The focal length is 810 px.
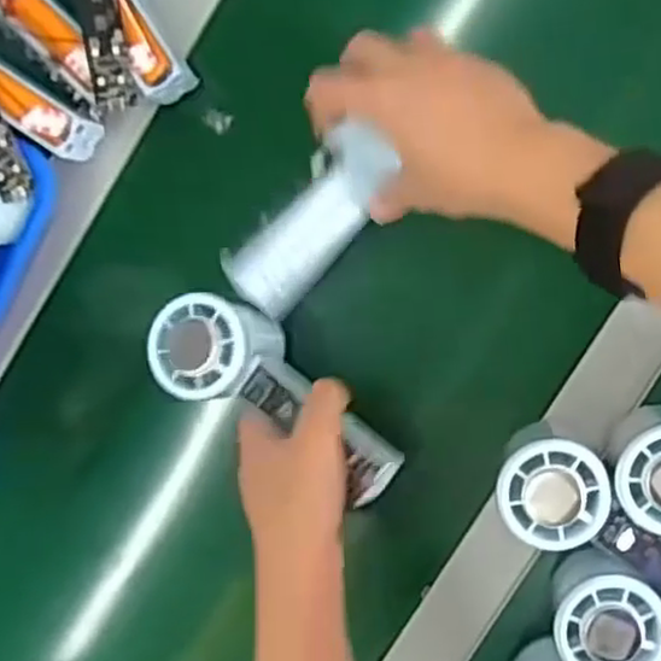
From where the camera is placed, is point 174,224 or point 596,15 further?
point 596,15

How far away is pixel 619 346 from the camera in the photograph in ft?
1.457

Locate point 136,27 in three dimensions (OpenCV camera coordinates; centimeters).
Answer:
(-10.8, -17.6, 49.5)

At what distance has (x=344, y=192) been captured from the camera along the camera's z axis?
45.4cm

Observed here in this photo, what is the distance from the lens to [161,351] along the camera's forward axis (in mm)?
467

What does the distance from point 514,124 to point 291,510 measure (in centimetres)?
21.3

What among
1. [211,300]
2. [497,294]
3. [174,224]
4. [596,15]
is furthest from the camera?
[596,15]

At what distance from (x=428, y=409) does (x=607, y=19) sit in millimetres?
714

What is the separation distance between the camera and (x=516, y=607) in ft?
1.539

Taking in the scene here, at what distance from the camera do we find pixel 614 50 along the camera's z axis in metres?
1.043

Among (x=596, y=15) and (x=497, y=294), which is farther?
(x=596, y=15)

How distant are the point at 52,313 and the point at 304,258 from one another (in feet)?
0.664

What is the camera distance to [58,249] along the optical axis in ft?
1.784

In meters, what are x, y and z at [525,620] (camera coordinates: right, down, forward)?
(0.116, 0.172, 0.466)

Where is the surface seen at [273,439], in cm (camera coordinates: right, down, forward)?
(-2.8, 5.8, 44.1)

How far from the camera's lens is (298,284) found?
474mm

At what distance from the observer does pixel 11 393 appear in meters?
0.587

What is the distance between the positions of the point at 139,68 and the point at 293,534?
0.285 m

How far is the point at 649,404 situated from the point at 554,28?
78.8 centimetres

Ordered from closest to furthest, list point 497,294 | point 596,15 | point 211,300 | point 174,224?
1. point 211,300
2. point 497,294
3. point 174,224
4. point 596,15

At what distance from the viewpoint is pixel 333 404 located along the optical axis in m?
0.435

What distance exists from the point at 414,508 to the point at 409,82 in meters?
0.306
